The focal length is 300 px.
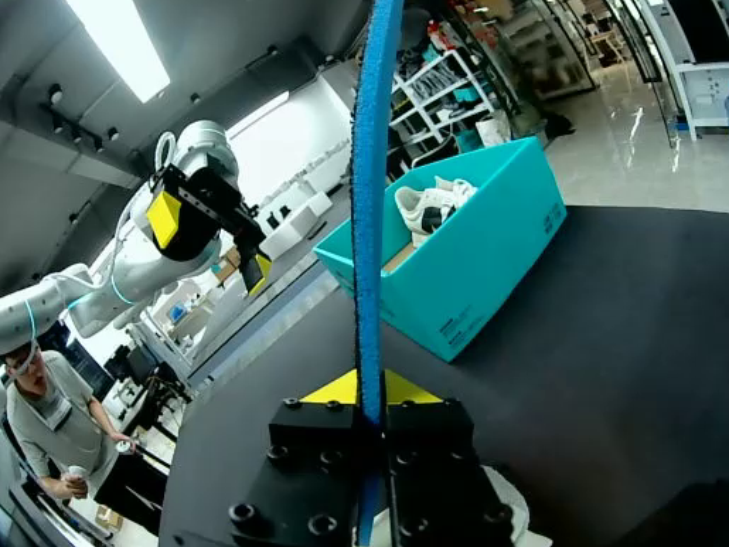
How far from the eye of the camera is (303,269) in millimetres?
1206

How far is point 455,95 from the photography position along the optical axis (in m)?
2.89

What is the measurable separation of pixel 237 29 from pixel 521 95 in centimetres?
361.9

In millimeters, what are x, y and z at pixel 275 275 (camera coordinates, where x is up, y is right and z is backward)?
(-13, -454, -1470)

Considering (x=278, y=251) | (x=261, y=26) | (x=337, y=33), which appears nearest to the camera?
(x=278, y=251)

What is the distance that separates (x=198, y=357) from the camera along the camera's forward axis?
46.86 inches

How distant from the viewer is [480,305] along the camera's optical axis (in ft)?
1.09

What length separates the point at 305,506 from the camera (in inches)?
2.05

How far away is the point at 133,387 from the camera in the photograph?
134.72 inches

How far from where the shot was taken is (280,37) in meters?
3.51

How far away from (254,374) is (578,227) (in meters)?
0.73

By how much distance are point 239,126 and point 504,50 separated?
3.86 metres

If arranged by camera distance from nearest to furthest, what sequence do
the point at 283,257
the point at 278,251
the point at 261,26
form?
1. the point at 283,257
2. the point at 278,251
3. the point at 261,26

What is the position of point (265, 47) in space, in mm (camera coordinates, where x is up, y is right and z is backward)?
(3571, -1624, -3538)

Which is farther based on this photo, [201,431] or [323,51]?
[323,51]

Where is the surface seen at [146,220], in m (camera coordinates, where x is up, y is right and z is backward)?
(0.077, -0.333, -0.358)

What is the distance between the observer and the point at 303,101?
13.968ft

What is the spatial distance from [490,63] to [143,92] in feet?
10.33

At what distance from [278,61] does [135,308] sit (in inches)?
177.63

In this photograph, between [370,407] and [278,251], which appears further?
[278,251]

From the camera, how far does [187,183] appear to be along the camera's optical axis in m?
0.25

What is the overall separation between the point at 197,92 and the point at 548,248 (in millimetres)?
5053
